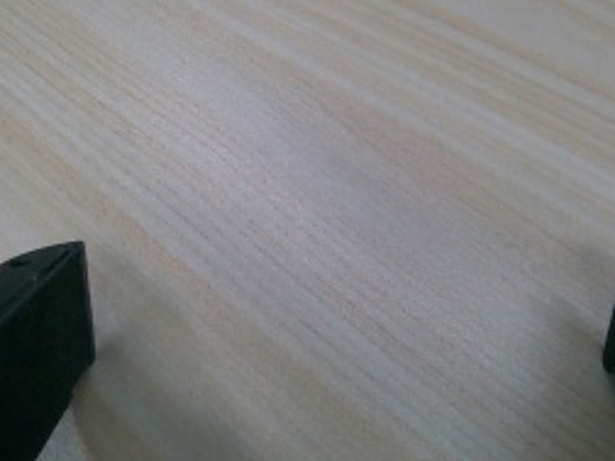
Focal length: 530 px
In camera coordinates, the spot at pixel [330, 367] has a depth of 3.8 inches.
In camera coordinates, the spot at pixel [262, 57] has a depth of 5.1 inches.
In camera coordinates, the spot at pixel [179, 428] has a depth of 3.6 inches.
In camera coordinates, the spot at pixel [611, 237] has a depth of 4.3 inches.
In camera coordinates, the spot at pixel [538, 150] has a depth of 4.6 inches.
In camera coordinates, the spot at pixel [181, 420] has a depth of 3.6 inches.
